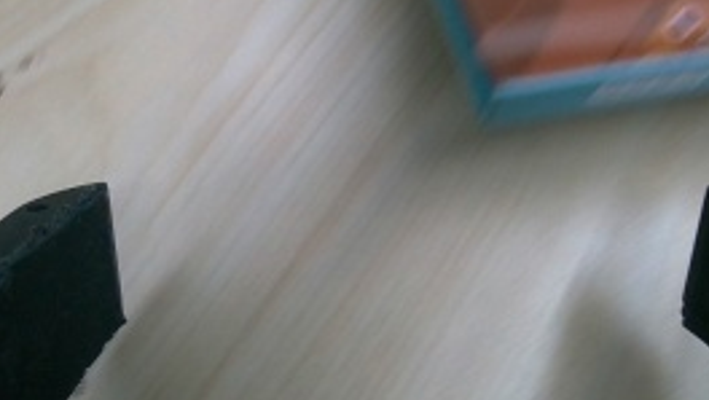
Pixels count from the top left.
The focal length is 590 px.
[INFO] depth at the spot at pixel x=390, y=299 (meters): 0.106
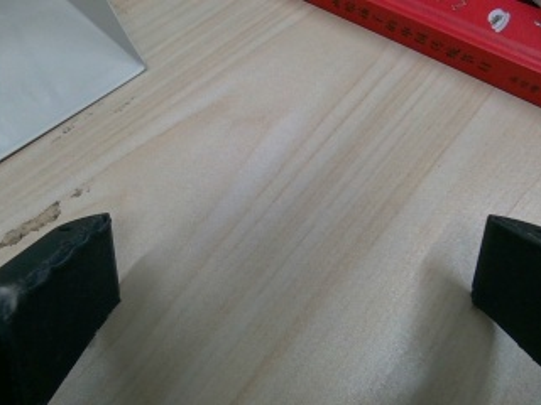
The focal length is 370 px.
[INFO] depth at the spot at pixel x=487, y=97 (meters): 0.129
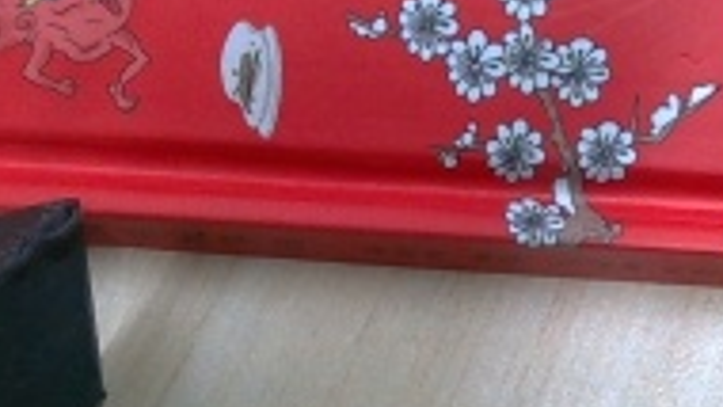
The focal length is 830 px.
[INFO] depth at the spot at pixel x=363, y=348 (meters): 0.099
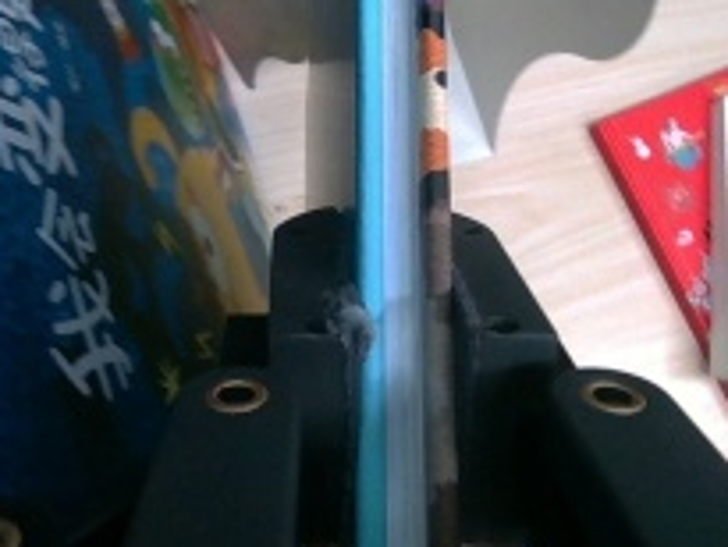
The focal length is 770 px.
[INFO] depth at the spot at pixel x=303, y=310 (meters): 0.085
